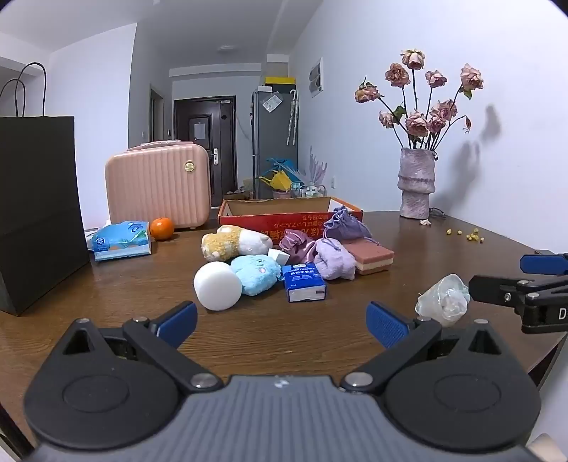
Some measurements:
Which is nearest the camera out of the blue tissue pack at (121, 240) and the pink hard case at (160, 185)?
Answer:
The blue tissue pack.
Looking at this photo, is pixel (312, 140) farther from the camera than pixel (247, 252)? Yes or no?
Answer:
Yes.
What's the distance to pixel (195, 23) from the camera position (cm)? Roughly is fine. Say it as you would aloud.
Answer:
Two hundred thirty-one centimetres.
What's the camera depth reading for pixel (403, 207) (cm)? Roughly is fine. Say it as you would aloud.
Answer:
Eighty-six centimetres.
What is the distance between the camera and pixel (263, 17) (cm)? Roughly is fine. Say it as you would aloud.
Answer:
Two hundred thirty-two centimetres.
What's the z-distance of pixel (357, 293) from the camera (cm)? Roughly is fine. Say it as you would aloud.
Answer:
Thirty-eight centimetres.
